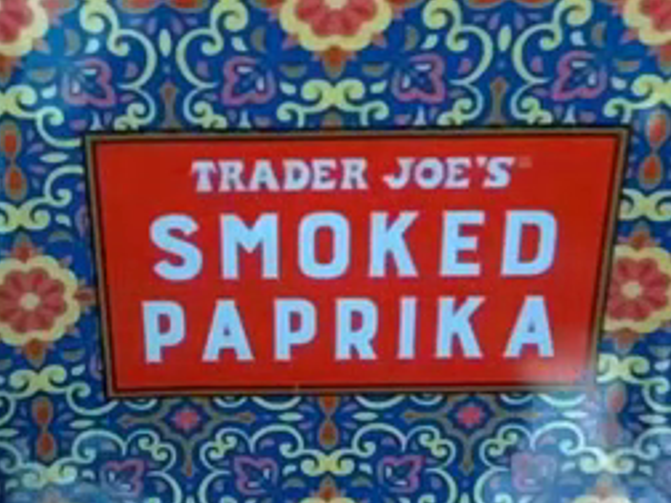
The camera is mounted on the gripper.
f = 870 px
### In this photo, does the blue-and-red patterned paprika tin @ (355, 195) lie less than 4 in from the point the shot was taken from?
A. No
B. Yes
B

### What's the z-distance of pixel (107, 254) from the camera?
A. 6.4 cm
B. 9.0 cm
A

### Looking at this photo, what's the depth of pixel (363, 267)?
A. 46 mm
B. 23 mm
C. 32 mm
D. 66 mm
D

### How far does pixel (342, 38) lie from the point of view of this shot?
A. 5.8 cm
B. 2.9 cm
A

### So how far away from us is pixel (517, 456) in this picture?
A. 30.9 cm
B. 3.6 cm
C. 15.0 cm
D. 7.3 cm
D

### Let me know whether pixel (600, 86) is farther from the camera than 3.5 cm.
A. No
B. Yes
B

